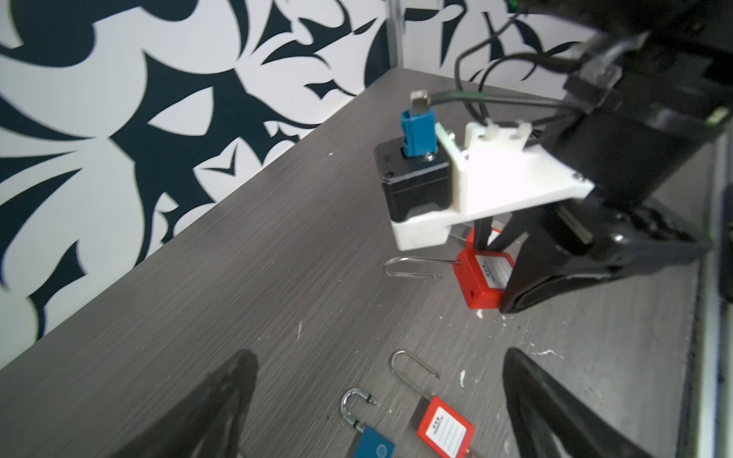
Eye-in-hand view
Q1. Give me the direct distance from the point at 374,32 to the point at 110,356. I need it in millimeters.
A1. Straight line: 862mm.

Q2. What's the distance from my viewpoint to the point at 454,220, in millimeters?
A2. I'd estimate 122mm.

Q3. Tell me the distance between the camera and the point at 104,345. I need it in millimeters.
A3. Looks like 384mm.

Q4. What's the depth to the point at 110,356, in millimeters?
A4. I'd estimate 372mm.

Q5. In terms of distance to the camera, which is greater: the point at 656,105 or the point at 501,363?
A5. The point at 501,363 is the farther one.

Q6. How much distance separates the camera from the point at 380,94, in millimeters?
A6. Around 713mm.

